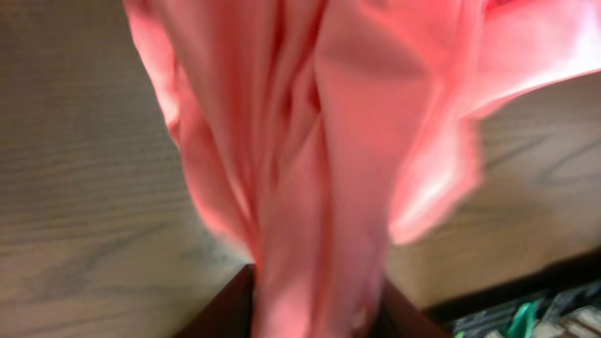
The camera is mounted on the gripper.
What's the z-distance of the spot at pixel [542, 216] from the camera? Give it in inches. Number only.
12.3
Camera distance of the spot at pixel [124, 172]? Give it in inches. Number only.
6.9
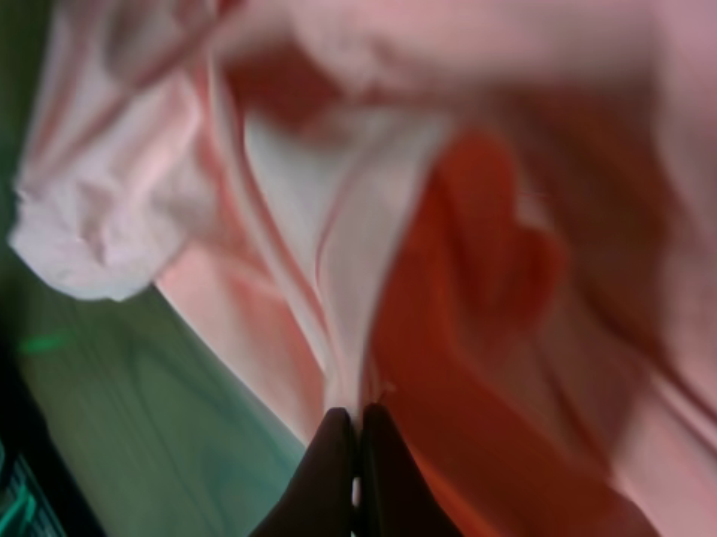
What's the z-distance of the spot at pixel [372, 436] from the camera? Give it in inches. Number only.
3.1
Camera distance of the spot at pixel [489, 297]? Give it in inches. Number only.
6.7
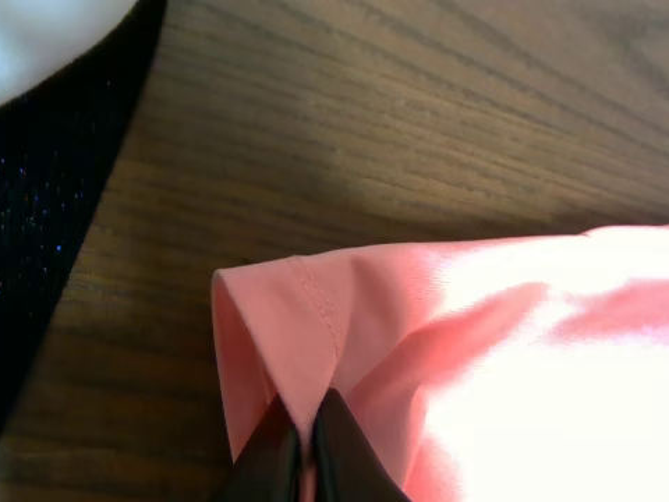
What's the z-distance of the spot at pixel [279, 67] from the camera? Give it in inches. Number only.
5.5
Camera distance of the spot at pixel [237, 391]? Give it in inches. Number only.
4.2
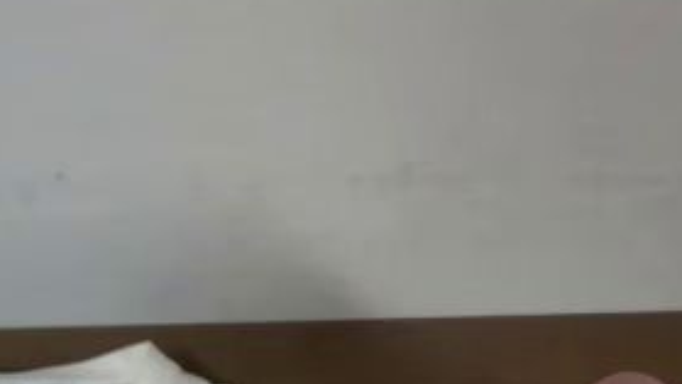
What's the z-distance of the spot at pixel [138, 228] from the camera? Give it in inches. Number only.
22.8
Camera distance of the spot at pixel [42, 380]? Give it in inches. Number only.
19.8
